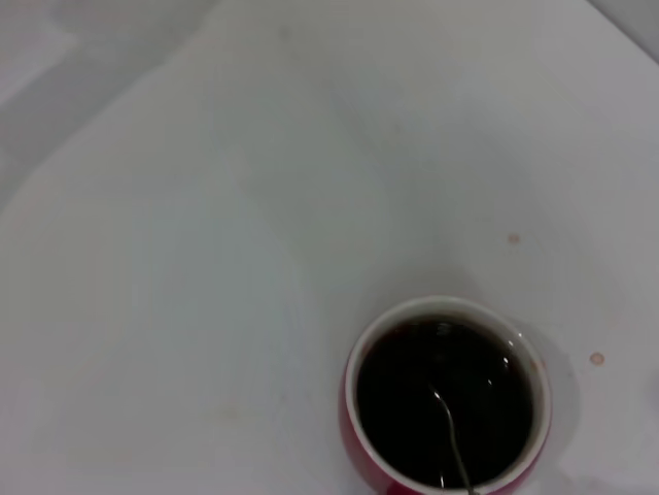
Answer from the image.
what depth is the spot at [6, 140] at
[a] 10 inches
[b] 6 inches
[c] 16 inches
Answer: [c] 16 inches
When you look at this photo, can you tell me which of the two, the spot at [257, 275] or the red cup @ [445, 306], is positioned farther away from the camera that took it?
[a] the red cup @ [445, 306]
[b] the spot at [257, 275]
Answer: [b] the spot at [257, 275]
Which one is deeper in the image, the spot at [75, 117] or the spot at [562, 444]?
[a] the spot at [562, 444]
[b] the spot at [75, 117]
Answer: [b] the spot at [75, 117]
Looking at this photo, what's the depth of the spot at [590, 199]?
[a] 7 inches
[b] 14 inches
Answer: [b] 14 inches
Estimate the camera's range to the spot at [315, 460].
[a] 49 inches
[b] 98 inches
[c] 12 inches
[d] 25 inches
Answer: [c] 12 inches
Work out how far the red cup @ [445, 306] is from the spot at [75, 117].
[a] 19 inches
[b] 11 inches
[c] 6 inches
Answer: [b] 11 inches
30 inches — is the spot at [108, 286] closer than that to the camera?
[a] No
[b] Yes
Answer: [b] Yes
